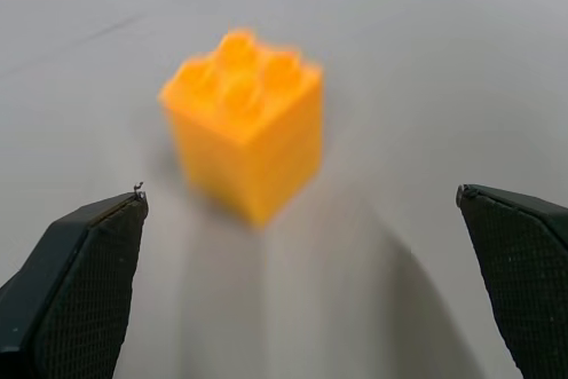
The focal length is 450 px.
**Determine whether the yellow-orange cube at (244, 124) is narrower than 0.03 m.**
No.

